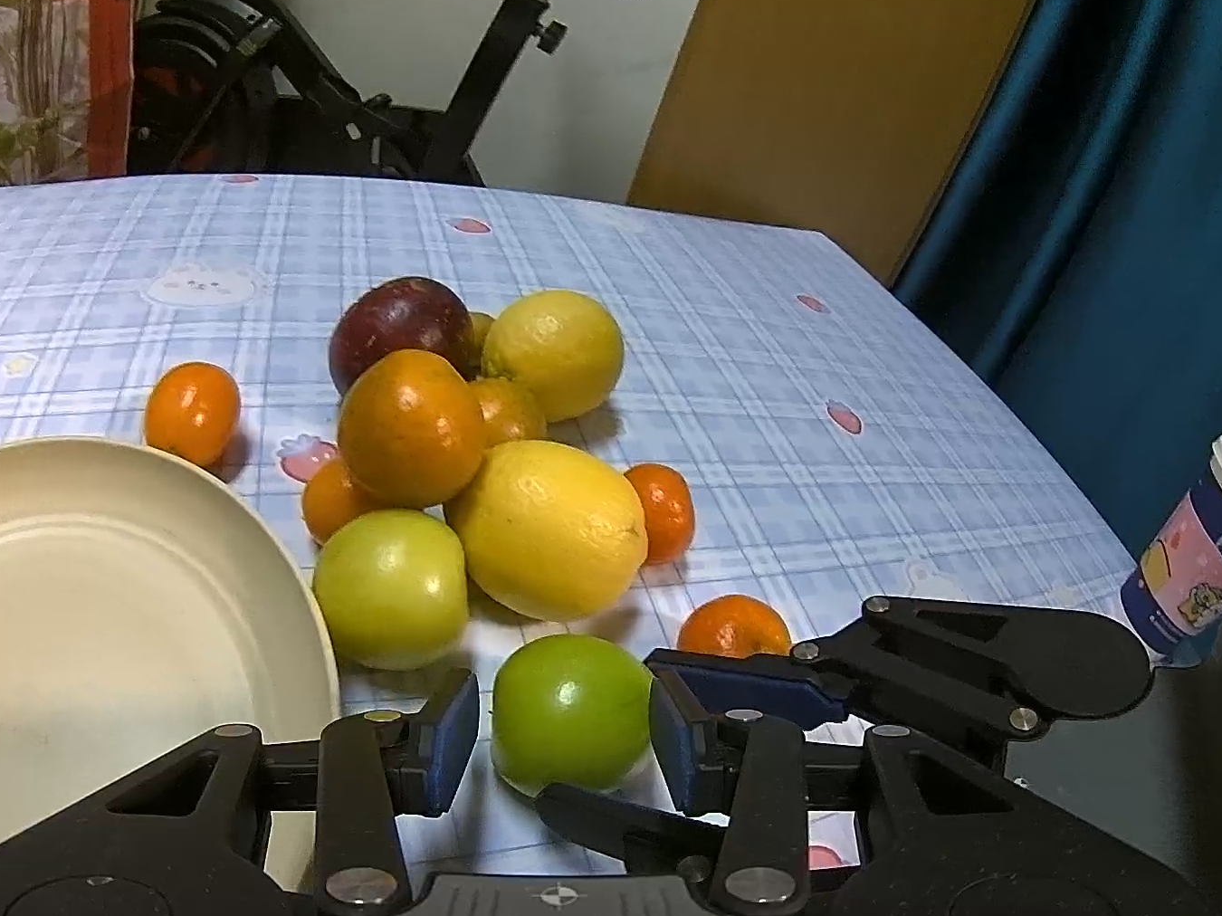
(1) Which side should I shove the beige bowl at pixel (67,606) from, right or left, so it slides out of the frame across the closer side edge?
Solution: right
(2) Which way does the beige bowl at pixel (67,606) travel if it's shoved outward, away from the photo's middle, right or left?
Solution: left
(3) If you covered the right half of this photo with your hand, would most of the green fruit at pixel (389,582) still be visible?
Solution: yes
